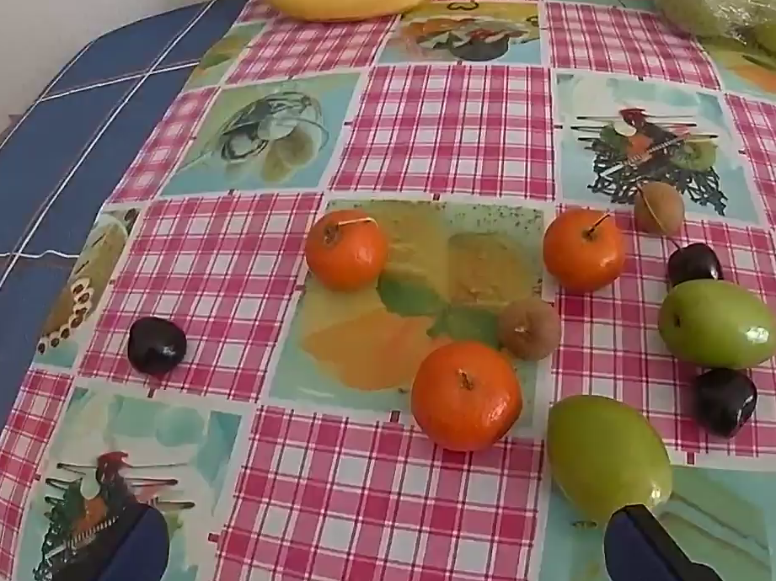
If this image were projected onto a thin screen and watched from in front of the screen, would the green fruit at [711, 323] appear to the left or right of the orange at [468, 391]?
Right.

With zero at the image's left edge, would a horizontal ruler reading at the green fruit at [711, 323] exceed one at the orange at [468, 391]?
Yes.

